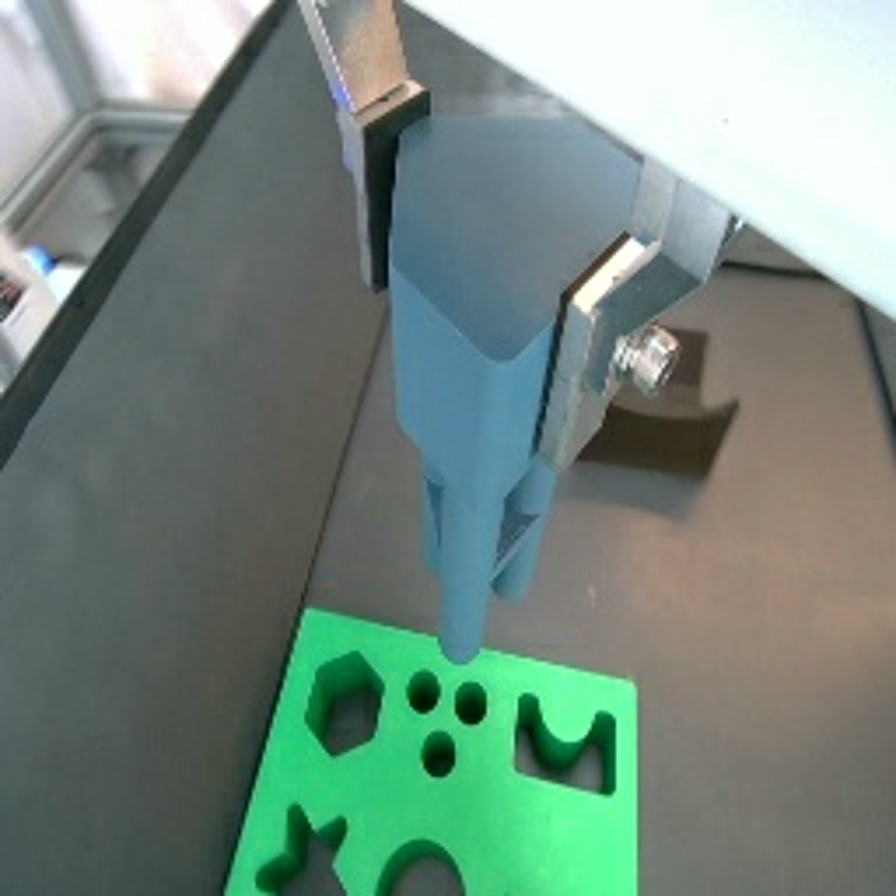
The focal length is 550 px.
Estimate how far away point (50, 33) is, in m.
0.825
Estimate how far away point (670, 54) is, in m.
0.072
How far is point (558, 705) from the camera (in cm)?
35.4
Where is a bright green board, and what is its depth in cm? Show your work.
Pixel: (593, 827)
Edge pixels: (264, 752), (635, 752)
Size in pixels = 635 - 264 = 371 px
True size ≈ 23.4 cm
Depth = focal length * true size / size in pixels = 550 * 23.4 / 371 = 34.7 cm
